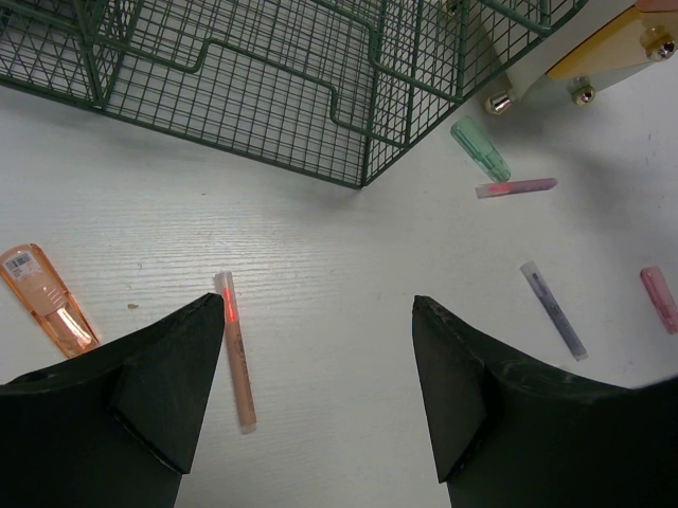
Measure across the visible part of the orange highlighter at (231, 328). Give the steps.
Physical span ≈ 12.1 cm
Edges: (222, 272), (249, 431)
Apparent span = √((249 - 222)² + (431 - 272)²) = 161 px
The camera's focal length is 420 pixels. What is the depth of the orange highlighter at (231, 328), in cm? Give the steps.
Depth = focal length · physical span / apparent span = 420 · 12.1 / 161 = 31.6 cm
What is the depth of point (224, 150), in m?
0.35
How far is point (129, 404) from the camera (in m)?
0.08
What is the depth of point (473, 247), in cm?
42.5
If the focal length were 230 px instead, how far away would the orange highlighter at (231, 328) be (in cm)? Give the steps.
Depth = focal length · physical span / apparent span = 230 · 12.1 / 161 = 17.3 cm
